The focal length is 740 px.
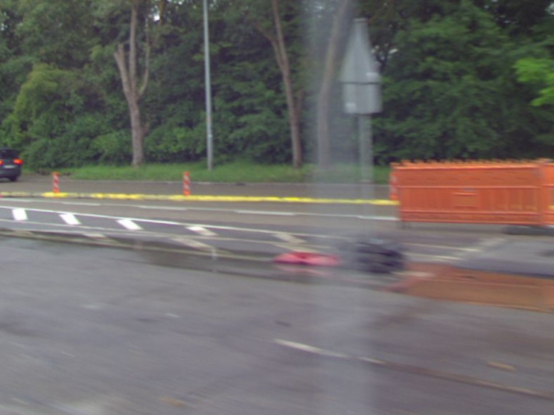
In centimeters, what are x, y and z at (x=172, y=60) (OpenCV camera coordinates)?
(-531, -720, 3680)

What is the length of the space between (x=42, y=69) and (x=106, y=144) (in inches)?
281

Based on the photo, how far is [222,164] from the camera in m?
32.5

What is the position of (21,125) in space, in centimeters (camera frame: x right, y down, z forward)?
(-1406, -435, 3924)

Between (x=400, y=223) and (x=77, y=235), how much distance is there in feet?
19.5

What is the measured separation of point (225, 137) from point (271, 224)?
710 inches

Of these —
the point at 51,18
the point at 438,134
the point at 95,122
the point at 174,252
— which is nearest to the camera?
the point at 174,252

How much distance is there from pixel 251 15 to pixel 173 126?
8079 millimetres

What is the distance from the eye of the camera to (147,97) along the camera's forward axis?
32.8 m

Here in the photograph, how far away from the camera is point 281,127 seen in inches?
1154

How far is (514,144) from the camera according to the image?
1000 inches

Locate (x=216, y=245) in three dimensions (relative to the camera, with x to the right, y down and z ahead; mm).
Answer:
(-971, 582, 11726)

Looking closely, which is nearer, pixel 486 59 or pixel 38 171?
pixel 486 59

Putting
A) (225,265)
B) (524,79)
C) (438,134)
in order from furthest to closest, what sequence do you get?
(438,134), (524,79), (225,265)

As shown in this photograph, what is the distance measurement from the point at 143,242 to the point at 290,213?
4798 millimetres

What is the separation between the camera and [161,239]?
496 inches

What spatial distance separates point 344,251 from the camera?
429 inches

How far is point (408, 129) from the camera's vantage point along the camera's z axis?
24654mm

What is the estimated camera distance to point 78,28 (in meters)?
46.8

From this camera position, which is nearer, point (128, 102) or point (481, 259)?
point (481, 259)

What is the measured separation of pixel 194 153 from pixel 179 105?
2.96 metres

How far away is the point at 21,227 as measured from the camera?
15.0m
